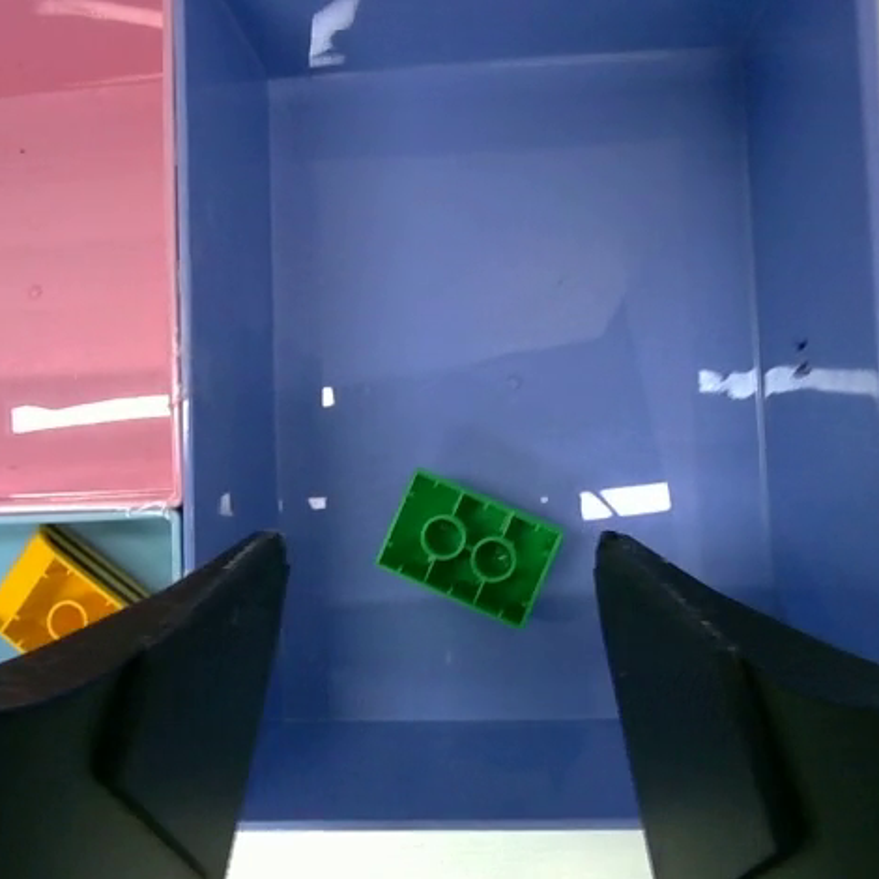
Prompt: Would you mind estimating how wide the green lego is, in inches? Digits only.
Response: 1.2

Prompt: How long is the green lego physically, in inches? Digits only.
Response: 1.8

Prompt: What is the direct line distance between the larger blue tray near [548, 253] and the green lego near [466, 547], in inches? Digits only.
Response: 3.9

